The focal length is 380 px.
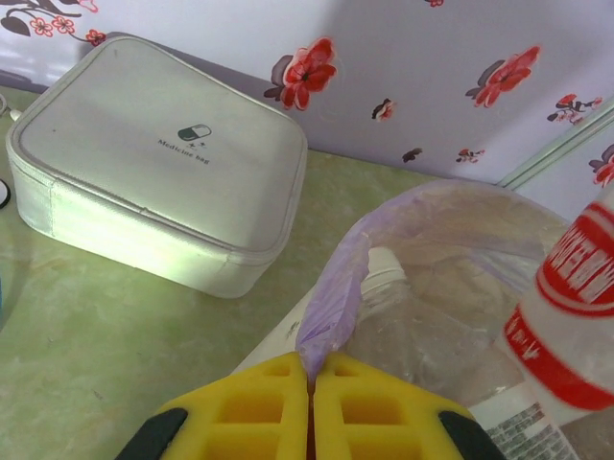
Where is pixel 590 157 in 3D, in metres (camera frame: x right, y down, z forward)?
(0.573, -0.146, 0.755)

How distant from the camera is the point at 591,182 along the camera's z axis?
75.0 centimetres

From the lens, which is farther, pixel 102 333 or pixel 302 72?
pixel 302 72

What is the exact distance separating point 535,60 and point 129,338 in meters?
0.688

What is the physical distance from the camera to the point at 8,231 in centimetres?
34.8

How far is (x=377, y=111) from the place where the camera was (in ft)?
2.009

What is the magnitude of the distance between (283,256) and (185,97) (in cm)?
22.0

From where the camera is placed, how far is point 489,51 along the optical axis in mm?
556

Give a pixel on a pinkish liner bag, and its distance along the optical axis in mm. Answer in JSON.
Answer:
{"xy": [336, 287], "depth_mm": 98}

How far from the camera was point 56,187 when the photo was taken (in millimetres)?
305

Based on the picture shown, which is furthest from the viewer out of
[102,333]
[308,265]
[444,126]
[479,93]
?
[444,126]

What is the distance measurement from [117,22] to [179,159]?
18.7cm

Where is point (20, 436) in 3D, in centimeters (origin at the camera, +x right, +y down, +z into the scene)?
(-21.4, 15.5, 28.0)

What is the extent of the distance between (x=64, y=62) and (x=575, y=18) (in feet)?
2.253

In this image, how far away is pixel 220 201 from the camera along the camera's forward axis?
14.43 inches

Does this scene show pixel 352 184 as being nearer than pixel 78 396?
No

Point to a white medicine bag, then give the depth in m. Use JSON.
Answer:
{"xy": [163, 163], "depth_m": 0.358}

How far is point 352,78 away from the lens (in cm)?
54.5

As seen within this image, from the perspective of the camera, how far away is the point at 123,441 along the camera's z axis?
1.007ft
